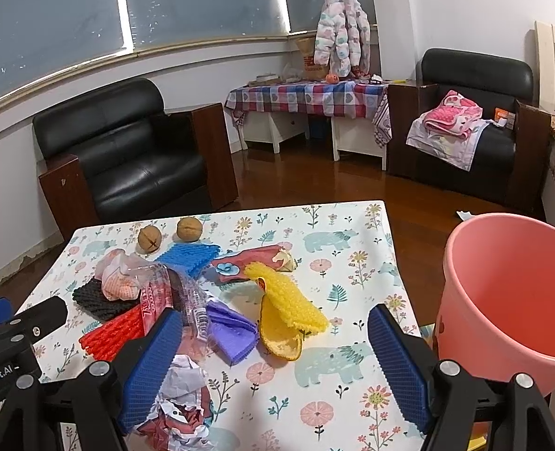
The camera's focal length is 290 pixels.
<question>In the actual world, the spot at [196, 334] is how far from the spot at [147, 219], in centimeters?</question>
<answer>About 106.5 cm.</answer>
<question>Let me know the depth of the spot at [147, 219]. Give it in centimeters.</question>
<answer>About 113.8 cm.</answer>
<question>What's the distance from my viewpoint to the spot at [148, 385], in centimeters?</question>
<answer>About 7.5 cm.</answer>
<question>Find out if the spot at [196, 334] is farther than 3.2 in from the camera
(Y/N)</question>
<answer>Y.</answer>
